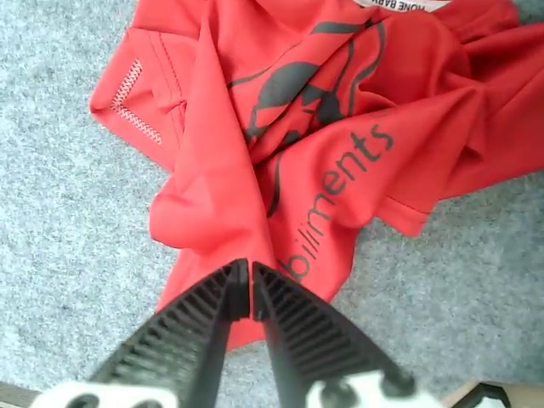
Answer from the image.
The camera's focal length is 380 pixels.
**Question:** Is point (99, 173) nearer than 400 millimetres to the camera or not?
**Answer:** Yes.

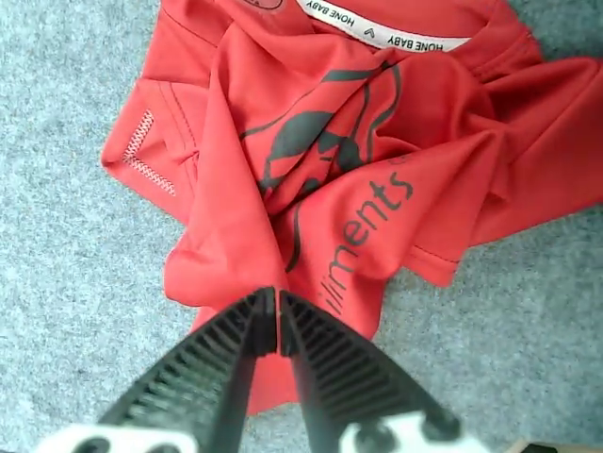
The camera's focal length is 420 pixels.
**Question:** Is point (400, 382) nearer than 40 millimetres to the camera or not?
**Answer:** No.

